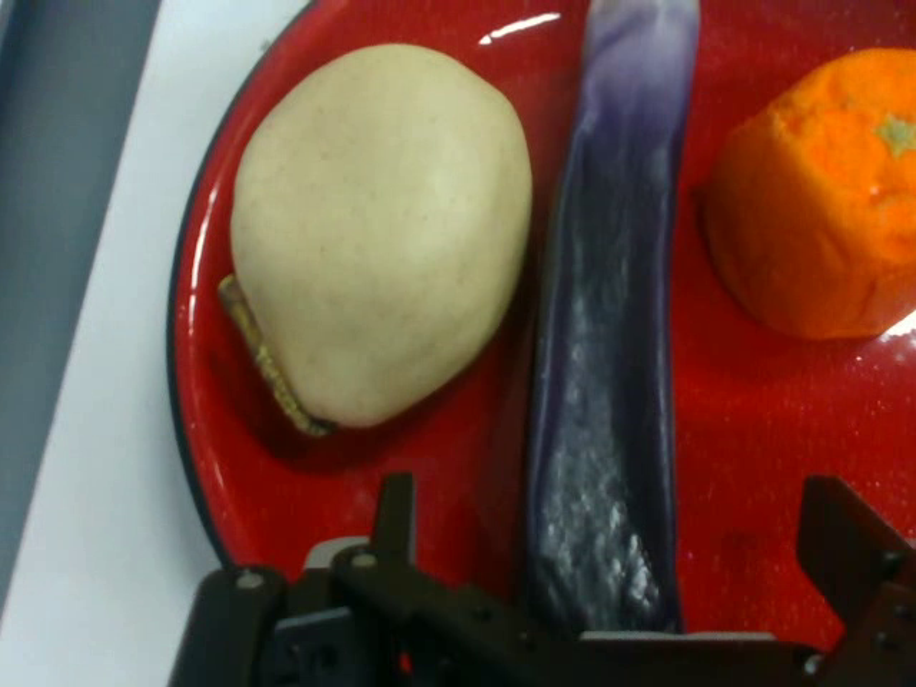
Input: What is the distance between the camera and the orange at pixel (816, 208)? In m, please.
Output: 0.193 m
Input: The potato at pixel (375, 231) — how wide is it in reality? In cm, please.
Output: 7.3 cm
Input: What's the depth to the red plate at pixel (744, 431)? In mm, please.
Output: 227 mm
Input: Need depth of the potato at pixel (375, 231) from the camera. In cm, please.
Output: 19.4 cm
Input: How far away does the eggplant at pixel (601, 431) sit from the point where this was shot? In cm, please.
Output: 19.9 cm
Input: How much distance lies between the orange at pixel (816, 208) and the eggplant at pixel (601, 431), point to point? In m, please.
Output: 0.068 m
